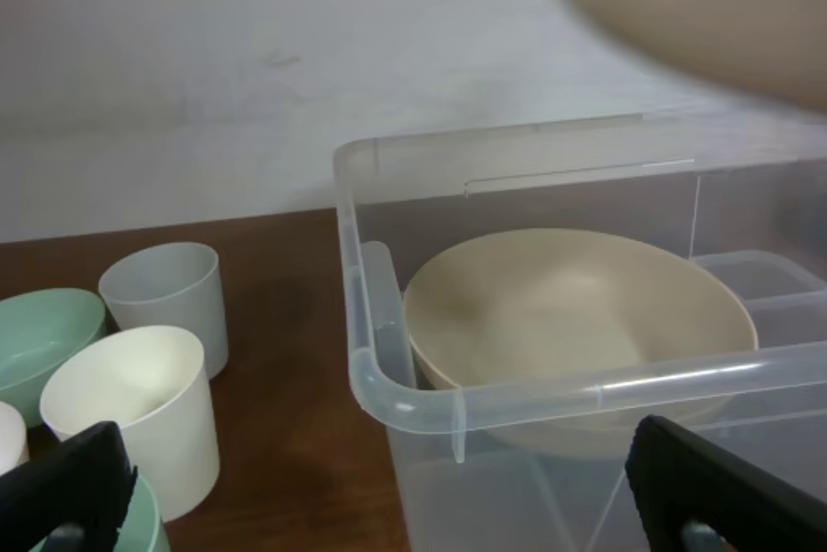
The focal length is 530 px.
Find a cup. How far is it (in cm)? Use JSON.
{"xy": [130, 382], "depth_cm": 29.3}
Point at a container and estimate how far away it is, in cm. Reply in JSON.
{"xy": [719, 186], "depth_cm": 42.5}
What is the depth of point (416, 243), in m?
0.414
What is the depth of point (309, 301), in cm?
45.3
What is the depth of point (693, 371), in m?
0.156
